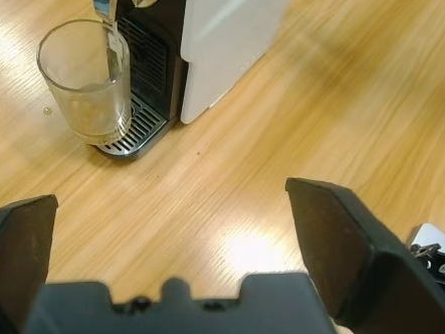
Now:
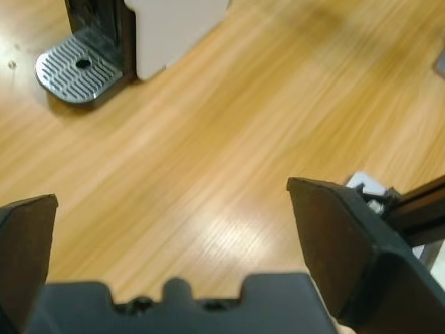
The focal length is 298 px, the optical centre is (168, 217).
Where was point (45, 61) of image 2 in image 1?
hidden
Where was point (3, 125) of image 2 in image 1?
[41, 180]
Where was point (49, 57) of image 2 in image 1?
hidden
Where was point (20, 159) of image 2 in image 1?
[61, 218]
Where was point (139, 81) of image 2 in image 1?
[181, 126]
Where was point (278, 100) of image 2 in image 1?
[332, 140]
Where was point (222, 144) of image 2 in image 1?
[274, 193]
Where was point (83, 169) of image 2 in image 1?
[128, 227]
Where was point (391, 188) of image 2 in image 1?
out of view
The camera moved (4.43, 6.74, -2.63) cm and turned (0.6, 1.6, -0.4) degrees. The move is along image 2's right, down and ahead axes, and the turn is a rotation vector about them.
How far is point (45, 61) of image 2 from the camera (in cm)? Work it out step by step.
Same point in image 1: hidden, so can't triangulate
Depth ≈ 34.3 cm
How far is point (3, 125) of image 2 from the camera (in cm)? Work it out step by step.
Same point in image 1: (41, 180)
Lens distortion: small
With the camera's turn undone = (41, 180) rotated by (-0.6, -1.6, 0.4) degrees = (31, 182)
Disparity in y = 182 - 125 = 57 px
Pixels from centre = 182 - 217 = -35 px
Depth = (focal length * move down - pixels from centre * move ahead) / disparity = (298 * 6.74 - (-35) * (-2.63)) / 57 = (2008.52 - 92.05) / 57 = 1916.47 / 57 = 33.6 cm
